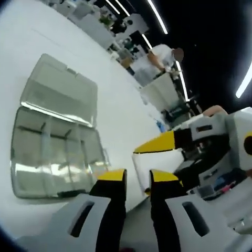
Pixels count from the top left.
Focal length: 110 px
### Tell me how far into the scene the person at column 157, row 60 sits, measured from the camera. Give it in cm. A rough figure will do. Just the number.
122

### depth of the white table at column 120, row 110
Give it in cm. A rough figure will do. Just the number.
50

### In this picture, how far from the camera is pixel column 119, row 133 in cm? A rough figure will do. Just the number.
39

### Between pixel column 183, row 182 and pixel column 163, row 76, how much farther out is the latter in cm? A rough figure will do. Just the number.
91

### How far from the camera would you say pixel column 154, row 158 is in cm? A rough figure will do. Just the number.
54

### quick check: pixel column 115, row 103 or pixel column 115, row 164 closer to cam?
pixel column 115, row 164

